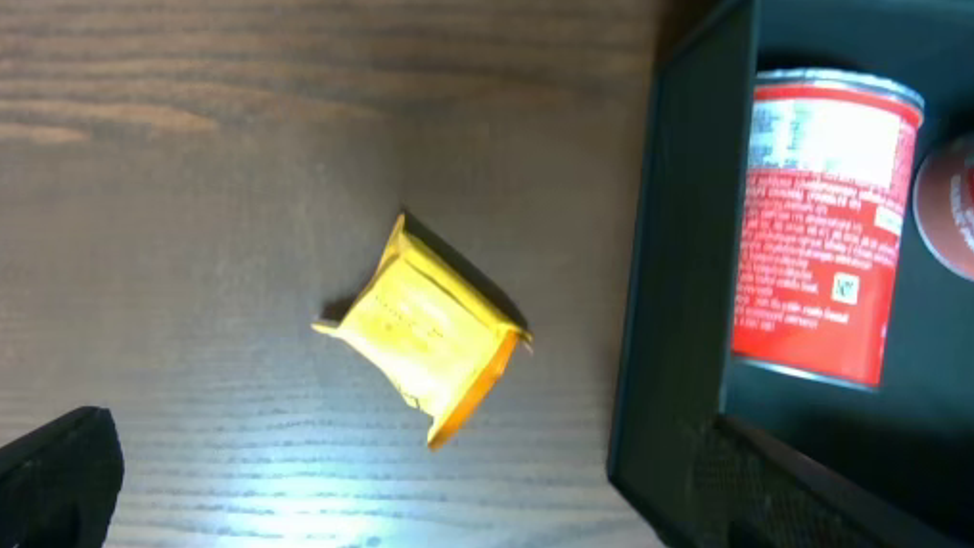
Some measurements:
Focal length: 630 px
Sweeping the gripper from the image's left edge toward its right edge, which object does it meet first, the small yellow foil packet located at <424, 326> or the red can located at <833, 117>?
=> the small yellow foil packet
Measuring x from the photo's centre, increasing to the right, is the red can located at <833, 117>'s horizontal error negative or positive?
=> positive
If the brown can located at <961, 196> tows the small yellow foil packet located at <424, 326> behind it, which way is the pair heading in the image, left or right?
=> right
Using top-left origin pixel coordinates, which of the small yellow foil packet located at <424, 326> or the red can located at <833, 117> has the minimum vertical coordinate?
=> the red can
